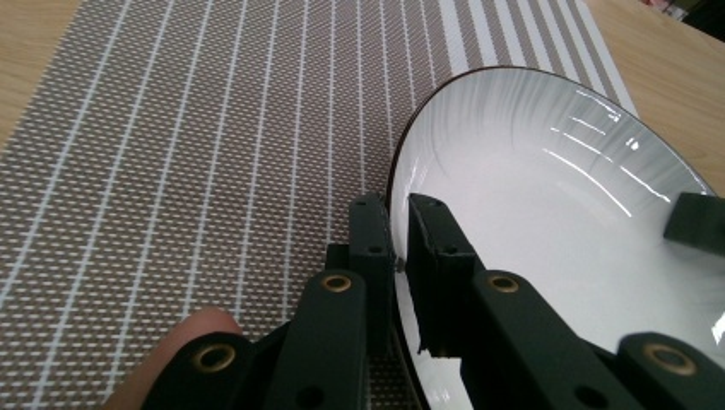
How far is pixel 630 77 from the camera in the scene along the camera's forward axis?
268 millimetres

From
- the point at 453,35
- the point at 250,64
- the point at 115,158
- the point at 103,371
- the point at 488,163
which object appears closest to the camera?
the point at 103,371

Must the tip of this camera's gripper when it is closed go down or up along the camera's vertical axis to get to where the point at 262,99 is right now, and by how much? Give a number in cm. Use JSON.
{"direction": "up", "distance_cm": 4.6}

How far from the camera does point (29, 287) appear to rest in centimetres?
8.7

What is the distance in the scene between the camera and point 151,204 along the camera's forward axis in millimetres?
105

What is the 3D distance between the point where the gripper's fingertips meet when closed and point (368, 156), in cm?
4.0

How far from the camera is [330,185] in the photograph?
0.131 meters

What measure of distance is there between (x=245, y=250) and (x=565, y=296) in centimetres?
12.4

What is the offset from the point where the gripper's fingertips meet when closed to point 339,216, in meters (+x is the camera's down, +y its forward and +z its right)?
(-0.004, 0.013, -0.017)

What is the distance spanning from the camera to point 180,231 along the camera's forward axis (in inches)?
4.13

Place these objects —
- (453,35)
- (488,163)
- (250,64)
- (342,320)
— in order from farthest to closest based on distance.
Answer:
(453,35)
(488,163)
(250,64)
(342,320)

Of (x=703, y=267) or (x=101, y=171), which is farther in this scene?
(x=703, y=267)

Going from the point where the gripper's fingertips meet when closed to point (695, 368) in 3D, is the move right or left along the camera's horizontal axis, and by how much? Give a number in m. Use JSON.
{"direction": "right", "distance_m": 0.037}

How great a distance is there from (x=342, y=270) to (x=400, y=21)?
159 mm

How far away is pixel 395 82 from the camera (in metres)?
0.167

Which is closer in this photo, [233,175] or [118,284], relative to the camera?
[118,284]

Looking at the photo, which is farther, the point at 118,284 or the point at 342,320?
the point at 118,284

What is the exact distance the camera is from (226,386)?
0.168ft

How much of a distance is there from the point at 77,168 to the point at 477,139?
145mm

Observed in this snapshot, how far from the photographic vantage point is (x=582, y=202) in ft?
0.582

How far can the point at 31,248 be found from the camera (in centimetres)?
9.0

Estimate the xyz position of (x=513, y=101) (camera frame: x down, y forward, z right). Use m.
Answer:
(-0.047, 0.169, 0.069)

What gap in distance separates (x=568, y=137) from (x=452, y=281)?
14.4 cm

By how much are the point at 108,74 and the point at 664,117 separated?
328mm

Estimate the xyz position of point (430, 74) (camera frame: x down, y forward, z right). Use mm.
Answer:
(-63, 179, 33)

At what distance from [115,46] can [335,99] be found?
0.252ft

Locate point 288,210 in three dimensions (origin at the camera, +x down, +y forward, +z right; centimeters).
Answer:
(0.2, 12.0, -2.4)
